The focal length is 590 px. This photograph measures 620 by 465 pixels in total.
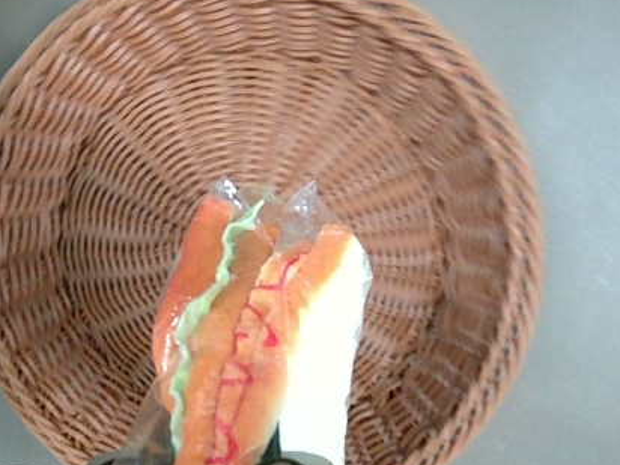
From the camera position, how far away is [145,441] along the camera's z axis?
0.418ft

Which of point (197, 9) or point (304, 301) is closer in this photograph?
point (304, 301)

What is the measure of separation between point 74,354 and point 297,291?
223 millimetres

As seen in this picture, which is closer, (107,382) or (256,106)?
(256,106)

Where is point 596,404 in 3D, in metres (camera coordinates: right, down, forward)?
(0.167, 0.100, 0.351)

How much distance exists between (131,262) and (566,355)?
0.257m

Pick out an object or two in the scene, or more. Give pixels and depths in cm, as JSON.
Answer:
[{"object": "sandwich", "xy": [247, 382], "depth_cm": 13.5}]

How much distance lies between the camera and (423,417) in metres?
0.308

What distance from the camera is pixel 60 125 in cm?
30.4

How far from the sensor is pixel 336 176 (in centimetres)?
31.1

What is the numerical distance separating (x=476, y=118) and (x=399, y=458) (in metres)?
0.174

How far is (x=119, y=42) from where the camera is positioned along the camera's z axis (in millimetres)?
288

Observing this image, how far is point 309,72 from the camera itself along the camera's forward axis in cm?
31.0

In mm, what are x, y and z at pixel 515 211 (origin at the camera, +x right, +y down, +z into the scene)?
(94, -10, 275)

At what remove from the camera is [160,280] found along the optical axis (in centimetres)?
32.9

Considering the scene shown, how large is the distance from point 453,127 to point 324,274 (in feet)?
0.487

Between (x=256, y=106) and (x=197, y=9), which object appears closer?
(x=197, y=9)

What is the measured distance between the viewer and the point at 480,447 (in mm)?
358
